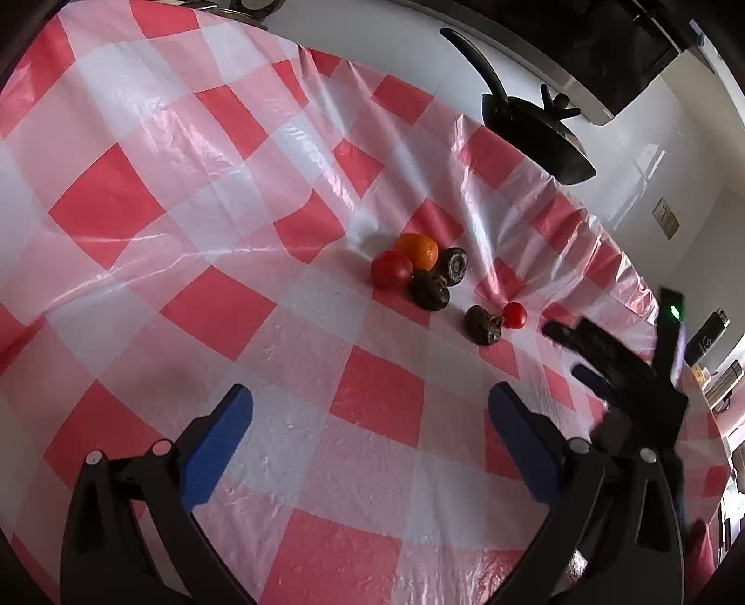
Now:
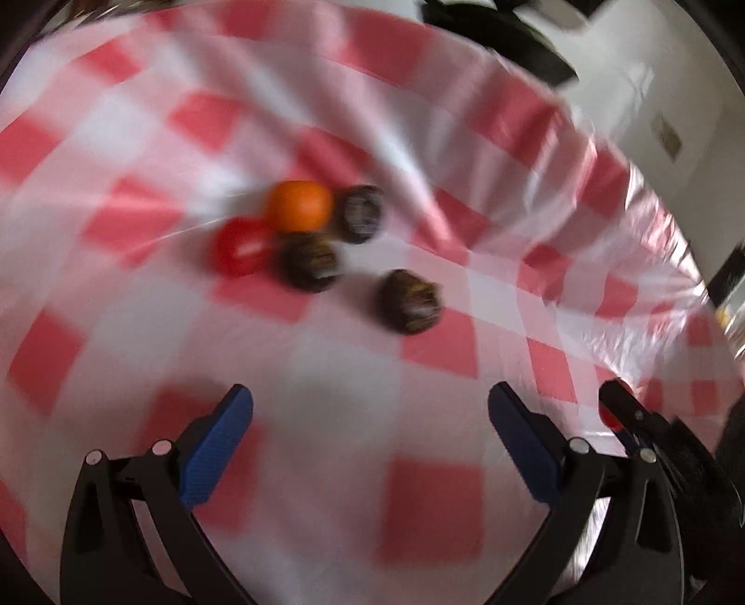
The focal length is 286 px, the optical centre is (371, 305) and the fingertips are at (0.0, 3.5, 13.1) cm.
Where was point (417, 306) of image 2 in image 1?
[493, 327]
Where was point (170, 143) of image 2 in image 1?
[335, 176]
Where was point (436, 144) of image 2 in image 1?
[505, 230]
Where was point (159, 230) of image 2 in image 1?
[328, 241]
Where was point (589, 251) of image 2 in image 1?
[588, 310]
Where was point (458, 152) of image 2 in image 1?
[517, 236]
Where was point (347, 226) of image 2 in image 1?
[448, 273]
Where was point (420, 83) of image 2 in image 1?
[505, 188]
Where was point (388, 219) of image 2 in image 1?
[465, 273]
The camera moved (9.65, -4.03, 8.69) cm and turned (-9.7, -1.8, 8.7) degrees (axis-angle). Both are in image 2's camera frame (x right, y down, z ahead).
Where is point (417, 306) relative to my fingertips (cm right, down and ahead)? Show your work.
Match in image 1: (493, 327)
Lens distortion: too large to triangulate
Estimated depth ~ 16.6 cm
Right of the camera = (x - centre x) * depth / focal length = (417 - 371) * 16.6 / 286 = 2.7 cm
Down from the camera = (y - centre y) * depth / focal length = (306 - 305) * 16.6 / 286 = 0.1 cm
From the fingertips = (right, down, depth) - fingertips = (2.7, 0.1, 16.6) - (0.0, 3.5, 13.1) = (2.7, -3.4, 3.5) cm
Would the fingertips close on that exact spot? no
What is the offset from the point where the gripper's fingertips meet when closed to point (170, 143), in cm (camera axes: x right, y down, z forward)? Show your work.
Match in image 1: (335, 176)
Lens distortion: too large to triangulate
Estimated depth ~ 13.9 cm
Right of the camera ~ -14.1 cm
Down from the camera ~ -11.4 cm
From the fingertips = (right, down, depth) - fingertips = (-14.1, -11.4, 13.9) - (0.0, 3.5, 13.1) = (-14.1, -14.9, 0.8) cm
Would the fingertips close on that exact spot? no
